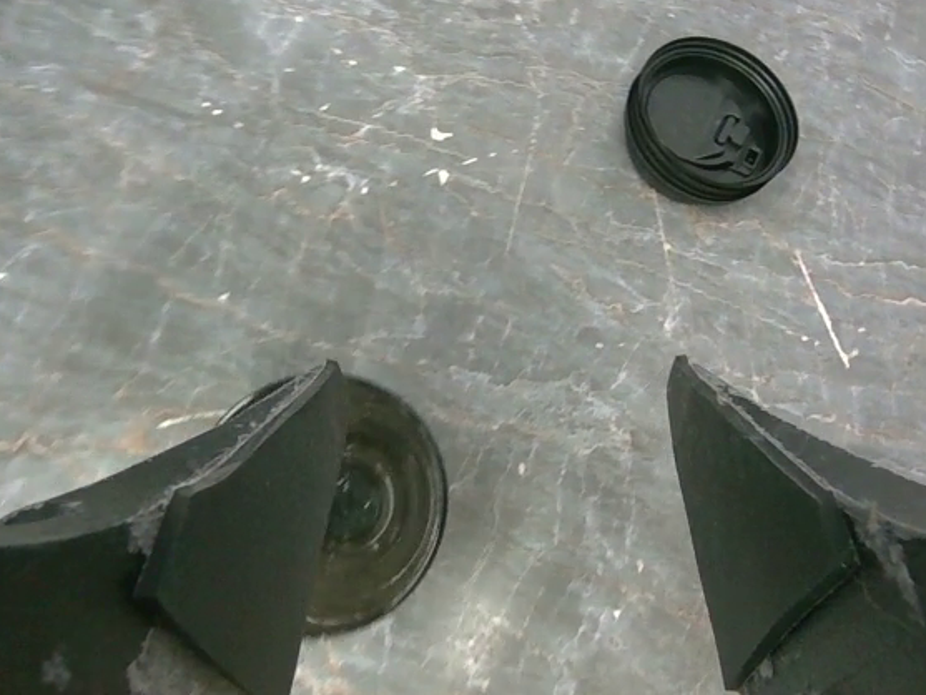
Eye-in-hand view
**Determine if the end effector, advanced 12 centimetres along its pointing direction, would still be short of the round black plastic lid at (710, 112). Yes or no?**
Yes.

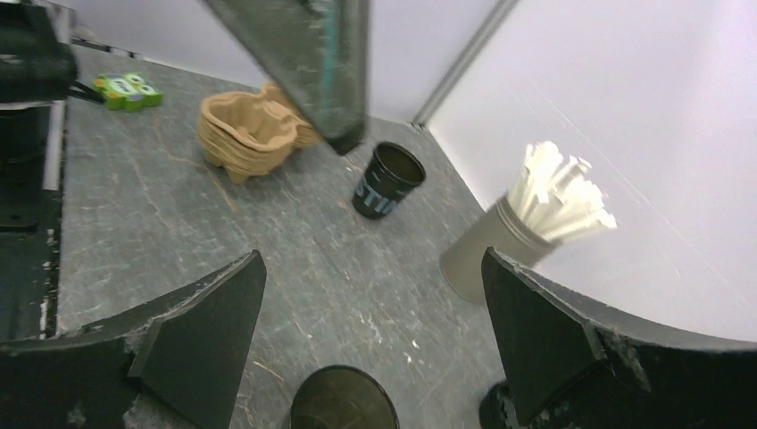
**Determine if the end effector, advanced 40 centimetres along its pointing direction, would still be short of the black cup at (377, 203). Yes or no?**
No.

